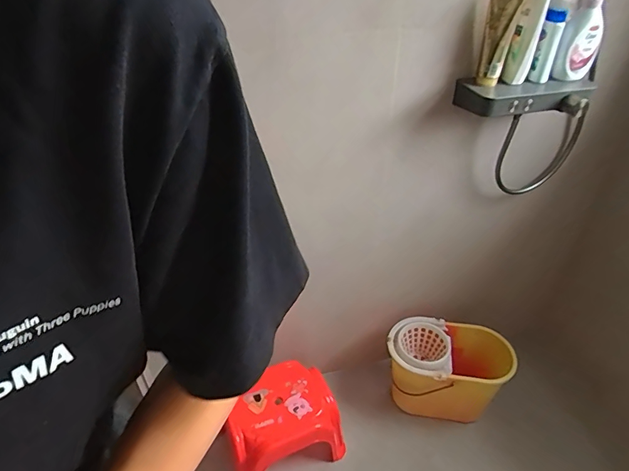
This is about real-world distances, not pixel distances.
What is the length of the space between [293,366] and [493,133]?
0.94 metres

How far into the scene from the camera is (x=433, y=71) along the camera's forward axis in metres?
1.10

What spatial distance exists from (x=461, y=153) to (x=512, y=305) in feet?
2.28

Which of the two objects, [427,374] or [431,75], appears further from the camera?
[427,374]

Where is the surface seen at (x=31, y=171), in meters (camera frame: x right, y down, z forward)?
(-0.101, -0.023, 0.152)

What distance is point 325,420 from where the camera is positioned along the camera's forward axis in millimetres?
1291

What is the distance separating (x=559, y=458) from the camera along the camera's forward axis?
1.27 metres

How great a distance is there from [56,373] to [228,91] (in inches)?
6.13

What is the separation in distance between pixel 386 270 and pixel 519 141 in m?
0.53

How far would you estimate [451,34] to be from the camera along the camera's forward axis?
1044mm

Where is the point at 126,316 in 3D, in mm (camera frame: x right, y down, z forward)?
(-96, 41, 218)

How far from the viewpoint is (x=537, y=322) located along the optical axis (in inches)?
59.06

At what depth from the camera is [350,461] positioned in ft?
4.42

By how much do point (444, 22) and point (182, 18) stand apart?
105.9 centimetres

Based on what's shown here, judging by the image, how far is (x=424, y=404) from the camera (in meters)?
1.38

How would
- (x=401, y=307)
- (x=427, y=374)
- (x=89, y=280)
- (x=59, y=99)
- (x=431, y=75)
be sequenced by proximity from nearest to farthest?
(x=59, y=99), (x=89, y=280), (x=431, y=75), (x=427, y=374), (x=401, y=307)

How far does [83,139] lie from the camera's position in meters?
0.16

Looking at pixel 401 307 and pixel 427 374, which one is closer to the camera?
pixel 427 374

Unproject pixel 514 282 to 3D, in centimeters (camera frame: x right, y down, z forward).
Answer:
(71.5, 16.9, 152.2)

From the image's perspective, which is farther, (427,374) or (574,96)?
(427,374)

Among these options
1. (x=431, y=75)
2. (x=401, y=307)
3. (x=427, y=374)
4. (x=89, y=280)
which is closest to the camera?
(x=89, y=280)

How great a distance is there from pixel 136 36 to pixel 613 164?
140.4 centimetres

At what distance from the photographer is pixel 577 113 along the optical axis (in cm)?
92.7
